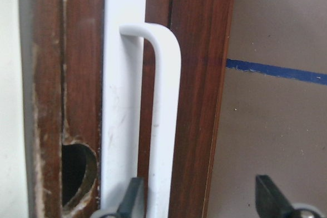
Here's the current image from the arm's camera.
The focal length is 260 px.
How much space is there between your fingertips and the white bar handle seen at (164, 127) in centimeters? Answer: 5.4 cm
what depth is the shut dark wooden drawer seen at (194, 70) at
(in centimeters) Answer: 22.3 cm
